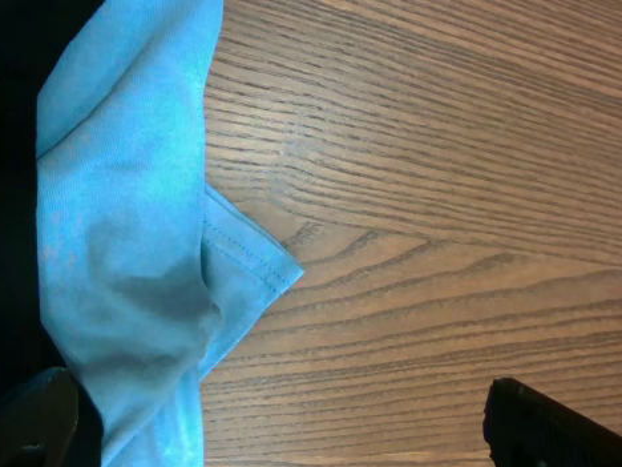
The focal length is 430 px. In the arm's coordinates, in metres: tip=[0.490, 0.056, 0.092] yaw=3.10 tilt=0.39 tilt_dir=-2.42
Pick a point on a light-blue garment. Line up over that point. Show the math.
Light-blue garment: pixel (165, 273)
Going straight down, the gripper lands at: (220, 281)
Error right in the picture: about -0.022 m
Error up in the picture: about 0.007 m
Picture right, in the arm's axes = (cos(yaw), sin(yaw)) = (cos(3.10), sin(3.10)) = (-0.999, 0.042)
Picture up, in the arm's axes = (-sin(yaw), cos(yaw)) = (-0.042, -0.999)
Move = error right * picture right + error up * picture up = -0.022 * (-0.999, 0.042) + 0.007 * (-0.042, -0.999) = (0.022, -0.008) m
Target = tip + move = (0.490, 0.056) + (0.022, -0.008) = (0.512, 0.048) m
Length of the move = sqrt(0.022^2 + (-0.008)^2) = 0.023 m
Already lined up (within 0.02 m)? 0.023 >= 0.02, so no
